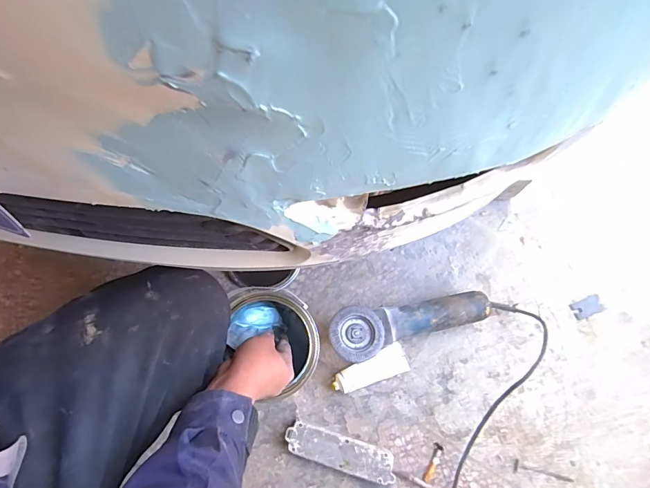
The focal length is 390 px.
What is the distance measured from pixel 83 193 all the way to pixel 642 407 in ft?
3.049

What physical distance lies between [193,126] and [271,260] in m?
0.242

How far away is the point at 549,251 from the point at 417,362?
1.117 feet

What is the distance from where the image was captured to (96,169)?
0.252m

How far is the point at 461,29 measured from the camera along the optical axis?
181 millimetres

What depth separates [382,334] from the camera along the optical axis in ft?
2.134

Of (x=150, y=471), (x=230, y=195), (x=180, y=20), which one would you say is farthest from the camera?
(x=150, y=471)

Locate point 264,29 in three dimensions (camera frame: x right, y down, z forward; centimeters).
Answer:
(-2.5, -8.5, 15.4)

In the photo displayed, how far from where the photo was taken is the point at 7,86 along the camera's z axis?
179 millimetres

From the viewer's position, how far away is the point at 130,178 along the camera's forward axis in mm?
261

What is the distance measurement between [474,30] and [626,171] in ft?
2.795

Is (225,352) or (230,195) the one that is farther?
(225,352)

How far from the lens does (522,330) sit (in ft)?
2.500

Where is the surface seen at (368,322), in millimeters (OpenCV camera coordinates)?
(69, 129, 655)

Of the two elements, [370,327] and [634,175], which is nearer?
[370,327]

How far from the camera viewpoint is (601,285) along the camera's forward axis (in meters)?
0.795

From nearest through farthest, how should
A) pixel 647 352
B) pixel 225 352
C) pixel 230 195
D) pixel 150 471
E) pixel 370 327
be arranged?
pixel 230 195
pixel 150 471
pixel 225 352
pixel 370 327
pixel 647 352

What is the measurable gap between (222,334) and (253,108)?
0.376 m

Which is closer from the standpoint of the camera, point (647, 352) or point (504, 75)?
point (504, 75)

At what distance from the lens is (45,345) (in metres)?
0.404

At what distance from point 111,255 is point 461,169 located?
37.7cm

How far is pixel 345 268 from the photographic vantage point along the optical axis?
76.4 centimetres

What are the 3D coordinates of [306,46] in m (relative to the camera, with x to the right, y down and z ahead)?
(-0.009, -0.084, 0.167)
